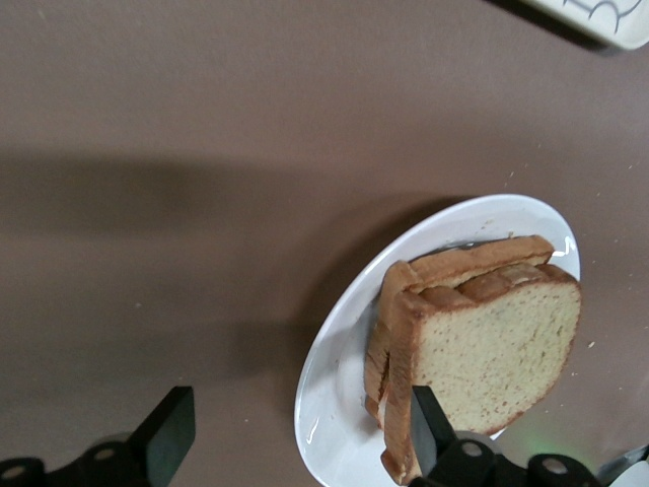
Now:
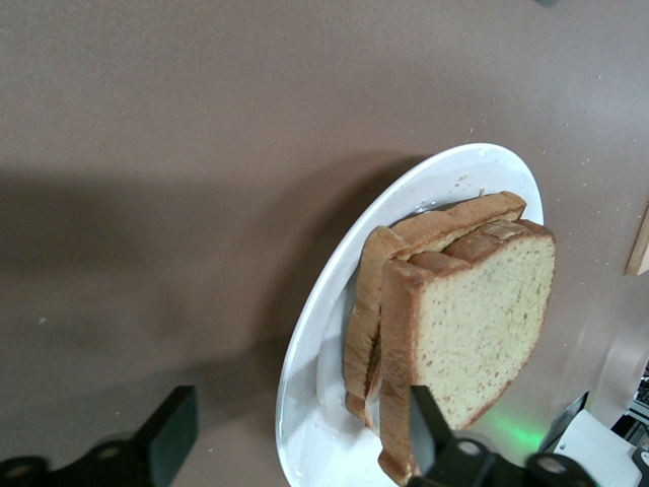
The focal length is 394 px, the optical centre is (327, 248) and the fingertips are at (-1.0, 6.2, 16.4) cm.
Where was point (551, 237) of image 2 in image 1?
[574, 285]
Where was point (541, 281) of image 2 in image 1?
[562, 324]
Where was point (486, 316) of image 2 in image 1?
[493, 349]
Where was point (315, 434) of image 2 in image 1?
[332, 419]
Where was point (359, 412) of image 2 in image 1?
[374, 413]
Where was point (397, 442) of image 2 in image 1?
[395, 445]
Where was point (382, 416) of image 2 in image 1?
[387, 420]
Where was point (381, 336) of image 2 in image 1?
[390, 353]
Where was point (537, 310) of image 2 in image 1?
[558, 351]
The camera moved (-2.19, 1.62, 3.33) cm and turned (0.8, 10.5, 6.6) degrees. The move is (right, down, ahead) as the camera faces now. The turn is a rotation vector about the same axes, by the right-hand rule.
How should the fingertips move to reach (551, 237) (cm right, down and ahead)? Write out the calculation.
In image 1: (574, 285)
Lens distortion: small
Without the rotation = (574, 285) rotated by (-0.8, -10.5, -6.6) degrees = (486, 265)
Shift in x = 486 - 551 = -65 px
Pixels from centre = 486 - 327 = 159 px
Depth = (focal length * move right - pixels from centre * move ahead) / shift = (394 * (-2.19) - 159 * 3.33) / (-65) = (-862.86 - 529.47) / (-65) = -1392.33 / (-65) = 21.4 cm
Right of the camera = (x - centre x) * depth / focal length = (551 - 327) * 21.4 / 394 = 12.2 cm
Down from the camera = (y - centre y) * depth / focal length = (237 - 248) * 21.4 / 394 = -0.6 cm
From the fingertips = (right, down, depth) - fingertips = (12.2, -0.6, 21.4) - (-1.0, 6.2, 16.4) = (13.2, -6.8, 5.0) cm
If I closed now, would that point be between the fingertips? no
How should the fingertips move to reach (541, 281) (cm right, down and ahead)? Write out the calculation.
In image 1: (562, 324)
Lens distortion: small
Without the rotation = (562, 324) rotated by (-0.8, -10.5, -6.6) degrees = (480, 302)
Shift in x = 480 - 541 = -61 px
Pixels from centre = 480 - 327 = 153 px
Depth = (focal length * move right - pixels from centre * move ahead) / shift = (394 * (-2.19) - 153 * 3.33) / (-61) = (-862.86 - 509.49) / (-61) = -1372.35 / (-61) = 22.5 cm
Right of the camera = (x - centre x) * depth / focal length = (541 - 327) * 22.5 / 394 = 12.2 cm
Down from the camera = (y - centre y) * depth / focal length = (281 - 248) * 22.5 / 394 = 1.9 cm
From the fingertips = (right, down, depth) - fingertips = (12.2, 1.9, 22.5) - (-1.0, 6.2, 16.4) = (13.2, -4.3, 6.1) cm
If I closed now, would that point be between the fingertips? no
